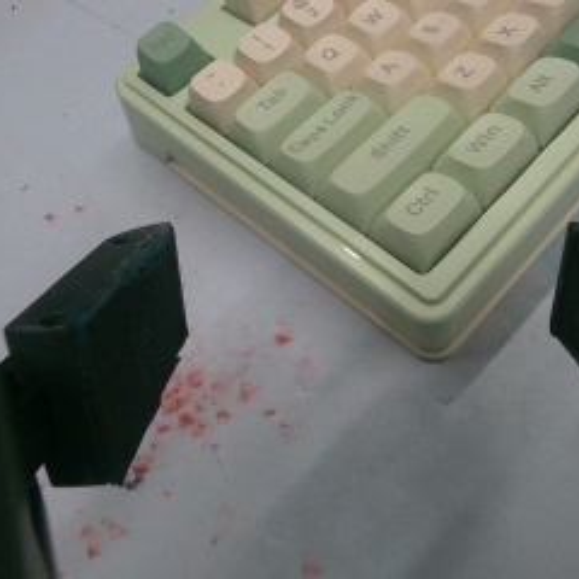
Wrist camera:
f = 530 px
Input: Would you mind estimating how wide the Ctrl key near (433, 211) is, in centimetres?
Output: 2.2 centimetres
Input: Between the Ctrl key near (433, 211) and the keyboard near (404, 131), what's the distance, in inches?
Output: 1.0 inches
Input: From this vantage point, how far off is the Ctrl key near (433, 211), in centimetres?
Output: 12.1 centimetres
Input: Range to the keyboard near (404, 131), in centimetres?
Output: 13.4 centimetres
